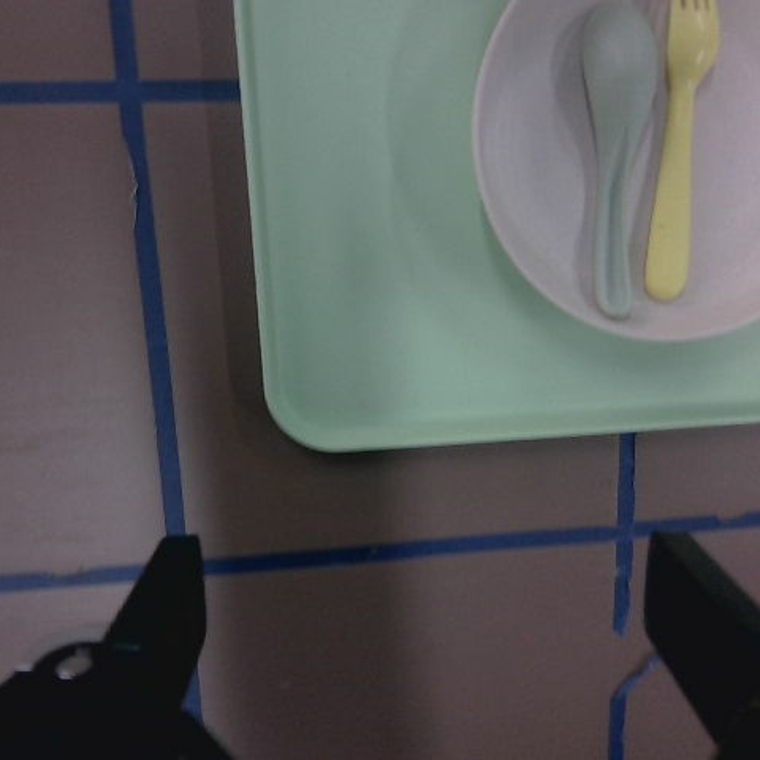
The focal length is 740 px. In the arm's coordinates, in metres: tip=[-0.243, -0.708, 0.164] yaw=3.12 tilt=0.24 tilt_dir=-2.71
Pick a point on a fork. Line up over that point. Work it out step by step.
Fork: at (692, 46)
Going straight down, the gripper lands at: (312, 415)
Error right in the picture ≈ 0.177 m
Error up in the picture ≈ 0.171 m
Picture right, in the arm's axes = (cos(yaw), sin(yaw)) = (cos(3.12), sin(3.12)) = (-1.000, 0.022)
Picture up, in the arm's axes = (-sin(yaw), cos(yaw)) = (-0.022, -1.000)
Move = error right × picture right + error up × picture up = 0.177 × (-1.000, 0.022) + 0.171 × (-0.022, -1.000) = (-0.181, -0.167) m
Target = tip + move = (-0.243, -0.708) + (-0.181, -0.167) = (-0.424, -0.875) m
Length of the move = √((-0.181)² + (-0.167)²) = 0.246 m
Already lined up (within 0.02 m)? 0.246 ≥ 0.02, so no
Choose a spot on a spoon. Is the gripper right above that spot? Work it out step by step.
Spoon: at (618, 38)
Going straight down, the gripper lands at: (312, 415)
Error right in the picture ≈ 0.140 m
Error up in the picture ≈ 0.173 m
Picture right, in the arm's axes = (cos(yaw), sin(yaw)) = (cos(3.12), sin(3.12)) = (-1.000, 0.022)
Picture up, in the arm's axes = (-sin(yaw), cos(yaw)) = (-0.022, -1.000)
Move = error right × picture right + error up × picture up = 0.140 × (-1.000, 0.022) + 0.173 × (-0.022, -1.000) = (-0.144, -0.170) m
Target = tip + move = (-0.243, -0.708) + (-0.144, -0.170) = (-0.387, -0.878) m
Length of the move = √((-0.144)² + (-0.170)²) = 0.223 m
Lined up (within 0.02 m)? 0.223 ≥ 0.02, so no
